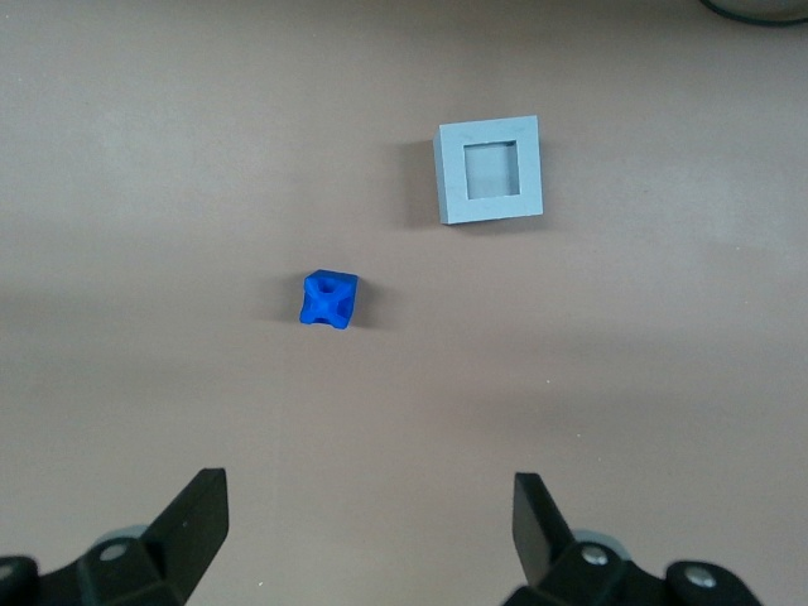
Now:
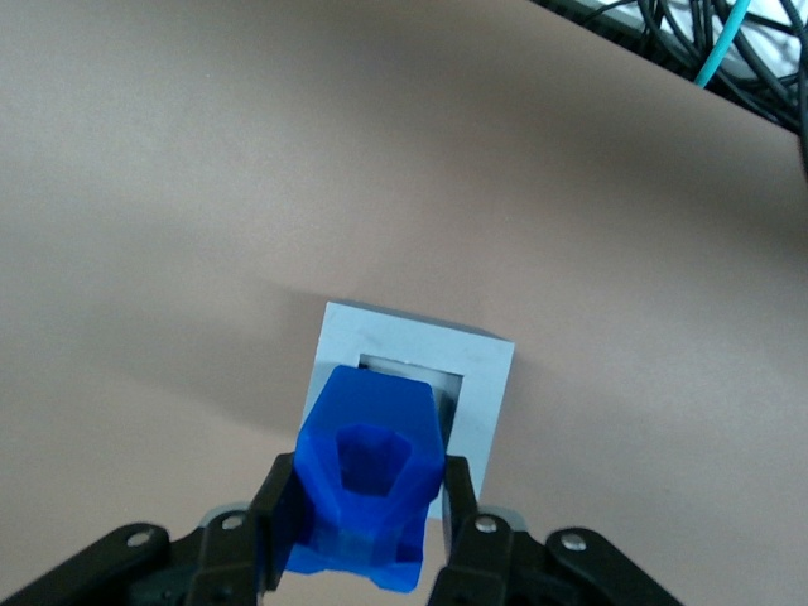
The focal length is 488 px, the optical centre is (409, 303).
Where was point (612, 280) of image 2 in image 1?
[577, 78]
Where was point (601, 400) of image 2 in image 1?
[590, 151]
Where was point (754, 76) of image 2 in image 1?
out of view
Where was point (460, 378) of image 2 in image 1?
[514, 142]
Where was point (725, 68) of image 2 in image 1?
out of view
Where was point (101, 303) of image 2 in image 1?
[297, 188]
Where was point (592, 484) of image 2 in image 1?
[599, 201]
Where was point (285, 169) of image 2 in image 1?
[372, 76]
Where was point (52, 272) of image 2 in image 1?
[265, 179]
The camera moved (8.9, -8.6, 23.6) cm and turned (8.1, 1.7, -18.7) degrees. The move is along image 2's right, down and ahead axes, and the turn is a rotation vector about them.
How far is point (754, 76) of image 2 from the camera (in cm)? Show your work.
Match in image 1: out of view, so can't triangulate
Estimated depth ≈ 32.3 cm
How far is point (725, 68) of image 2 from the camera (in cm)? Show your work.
Match in image 1: out of view, so can't triangulate
Estimated depth ≈ 32.4 cm
